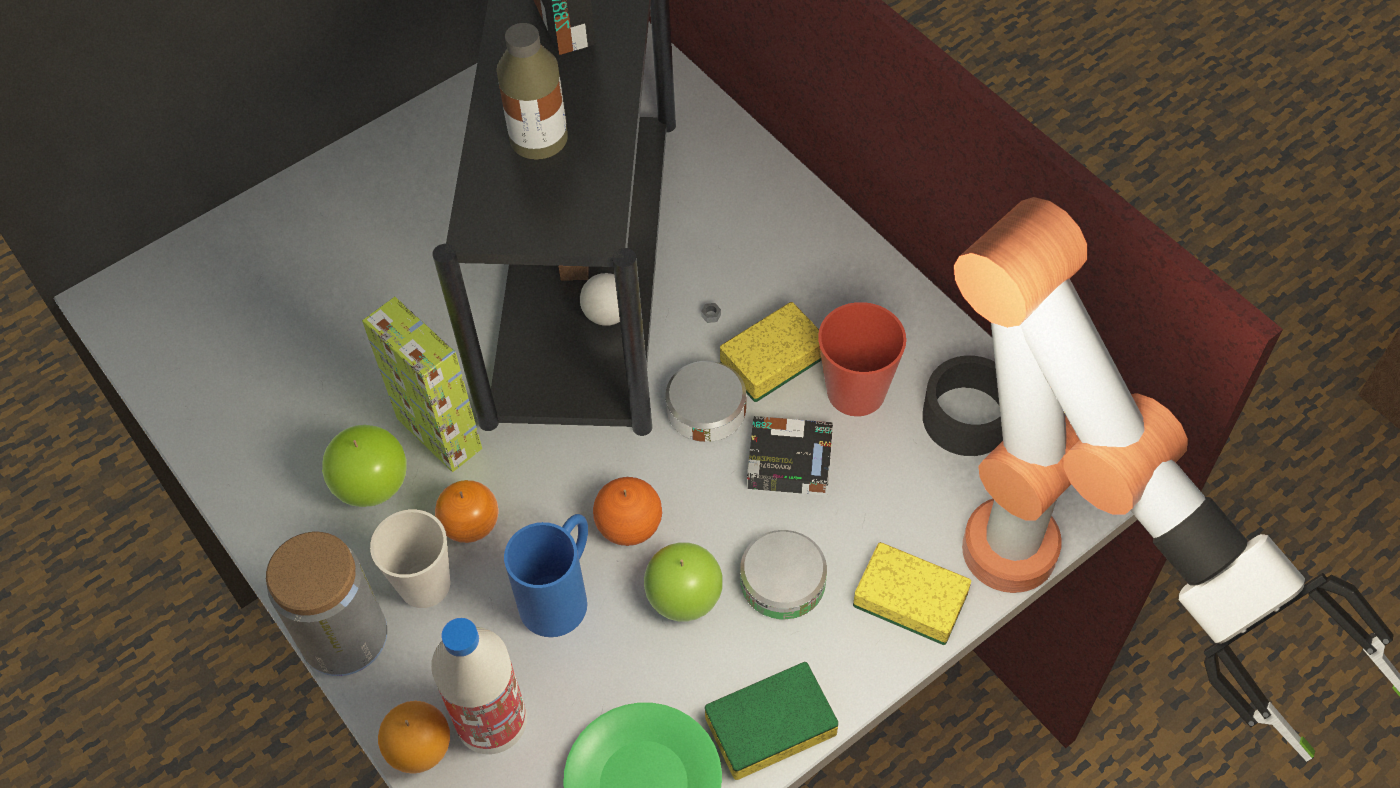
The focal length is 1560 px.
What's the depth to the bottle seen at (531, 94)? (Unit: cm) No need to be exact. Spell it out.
one hundred forty centimetres
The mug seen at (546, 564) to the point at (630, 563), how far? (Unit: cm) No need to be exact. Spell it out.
nine centimetres
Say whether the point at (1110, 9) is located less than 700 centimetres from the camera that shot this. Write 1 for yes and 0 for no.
1
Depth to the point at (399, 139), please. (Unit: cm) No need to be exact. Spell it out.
one hundred eighty-nine centimetres
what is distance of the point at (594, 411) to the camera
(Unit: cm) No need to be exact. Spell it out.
one hundred sixty-five centimetres
